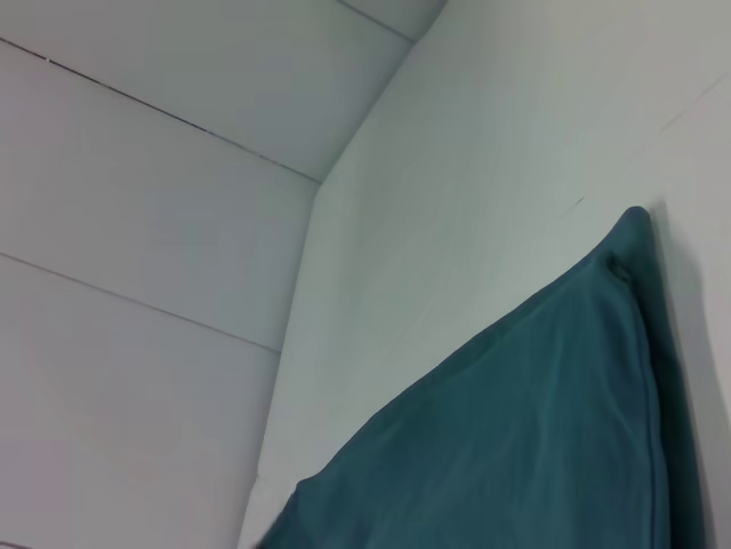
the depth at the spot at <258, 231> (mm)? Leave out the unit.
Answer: 1274
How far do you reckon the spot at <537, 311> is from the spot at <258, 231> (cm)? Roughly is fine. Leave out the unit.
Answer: 86
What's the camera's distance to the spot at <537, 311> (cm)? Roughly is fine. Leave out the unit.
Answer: 49
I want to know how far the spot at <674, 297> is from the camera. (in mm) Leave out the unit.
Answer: 370
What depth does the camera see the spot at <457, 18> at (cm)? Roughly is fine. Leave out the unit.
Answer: 95
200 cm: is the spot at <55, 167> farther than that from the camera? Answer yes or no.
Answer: No.
